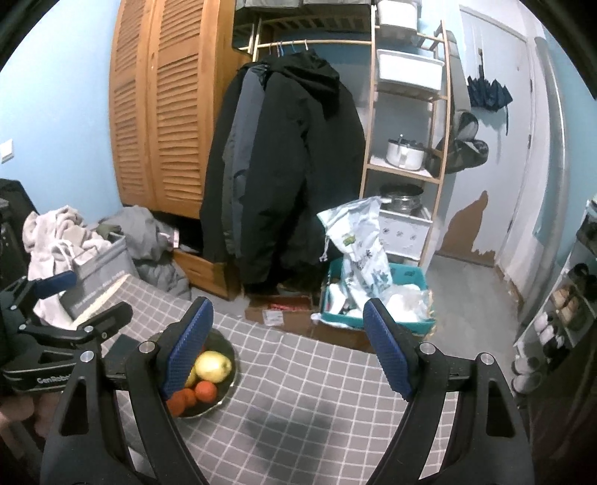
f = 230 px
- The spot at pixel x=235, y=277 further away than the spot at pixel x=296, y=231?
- Yep.
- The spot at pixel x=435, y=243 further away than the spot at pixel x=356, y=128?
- Yep.
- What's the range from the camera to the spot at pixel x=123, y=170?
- I'd estimate 95.5 centimetres.
